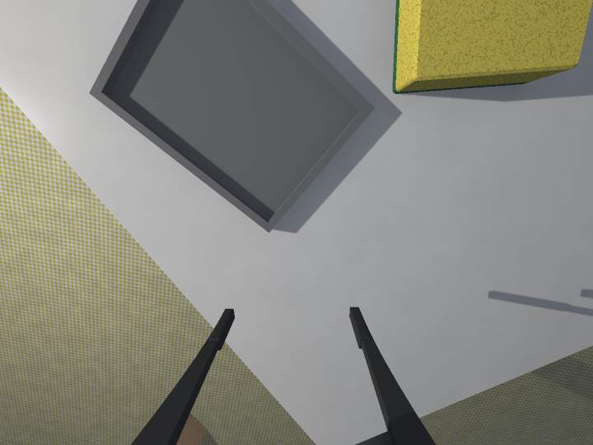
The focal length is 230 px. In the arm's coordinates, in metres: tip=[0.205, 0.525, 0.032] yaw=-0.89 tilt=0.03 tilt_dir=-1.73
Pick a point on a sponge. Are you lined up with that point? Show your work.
Sponge: pixel (484, 42)
Going straight down, the gripper lands at: (294, 250)
Offset right in the image: about 0.135 m
Offset up in the image: about 0.165 m
Image right, in the arm's axes = (cos(yaw), sin(yaw)) = (cos(-0.89), sin(-0.89)) = (0.629, -0.777)
Image up, in the arm's axes = (-sin(yaw), cos(yaw)) = (0.777, 0.629)
Move = offset right * image right + offset up * image up = 0.135 * (0.629, -0.777) + 0.165 * (0.777, 0.629) = (0.213, -0.001) m
Target = tip + move = (0.205, 0.525) + (0.213, -0.001) = (0.418, 0.524) m
Distance to move = sqrt(0.213^2 + (-0.001)^2) = 0.213 m
Lined up (within 0.02 m)? 0.213 >= 0.02, so no
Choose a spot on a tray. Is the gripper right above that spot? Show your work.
Tray: pixel (231, 98)
Going straight down, the gripper lands at: (294, 250)
Offset right in the image: about -0.049 m
Offset up in the image: about 0.146 m
Image right, in the arm's axes = (cos(yaw), sin(yaw)) = (cos(-0.89), sin(-0.89)) = (0.629, -0.777)
Image up, in the arm's axes = (-sin(yaw), cos(yaw)) = (0.777, 0.629)
Move = offset right * image right + offset up * image up = -0.049 * (0.629, -0.777) + 0.146 * (0.777, 0.629) = (0.083, 0.130) m
Target = tip + move = (0.205, 0.525) + (0.083, 0.130) = (0.288, 0.655) m
Distance to move = sqrt(0.083^2 + 0.130^2) = 0.154 m
Lined up (within 0.02 m)? 0.154 >= 0.02, so no
